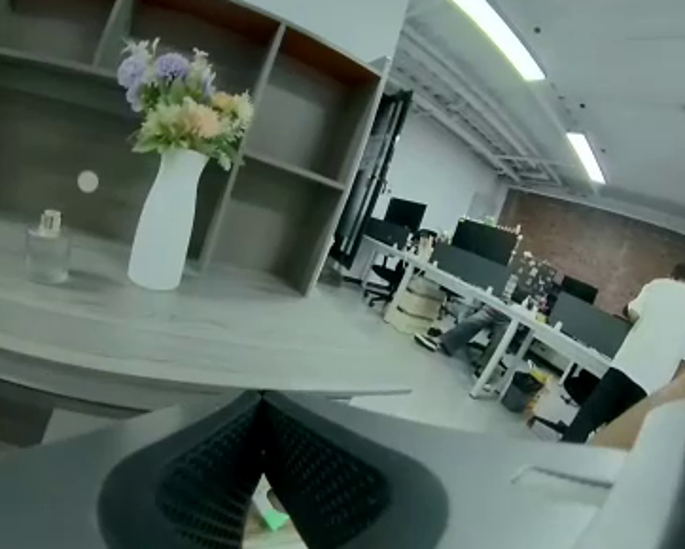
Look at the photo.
[INFO] the point at x=156, y=371 distance to camera: 24 centimeters
[INFO] the point at x=349, y=489 distance to camera: 7 centimeters
[INFO] the point at x=405, y=281 distance to camera: 302 centimeters
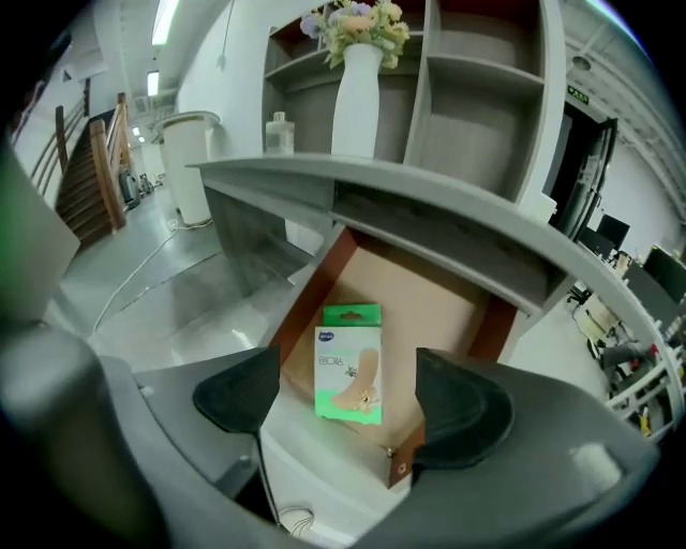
[INFO] the point at x=323, y=144 distance to camera: 52 centimeters
[INFO] the point at x=289, y=263 distance to camera: 69 centimeters
[INFO] the point at x=393, y=151 distance to camera: 41 centimeters
